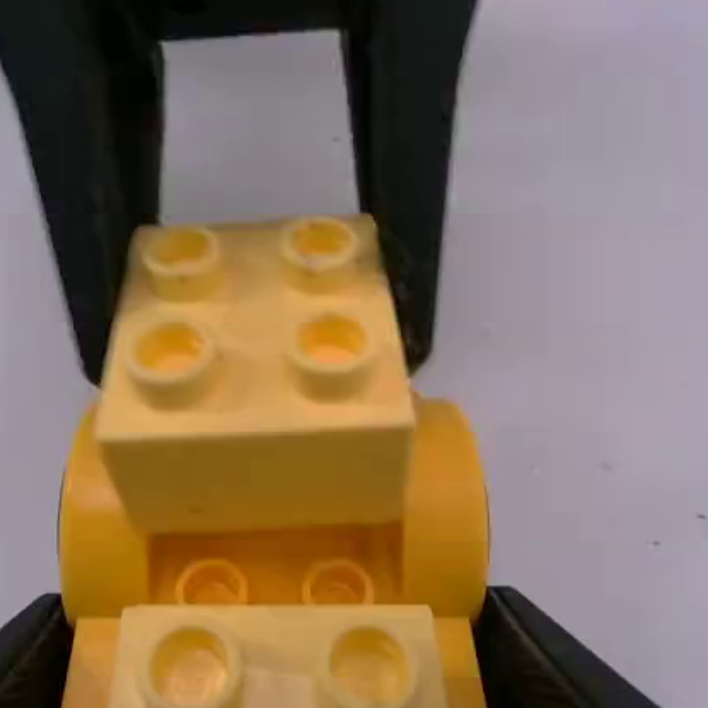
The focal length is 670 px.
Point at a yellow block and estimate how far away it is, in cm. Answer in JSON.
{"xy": [256, 410], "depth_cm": 6.8}
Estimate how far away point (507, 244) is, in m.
0.17
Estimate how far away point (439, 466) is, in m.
0.09
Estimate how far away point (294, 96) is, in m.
0.22
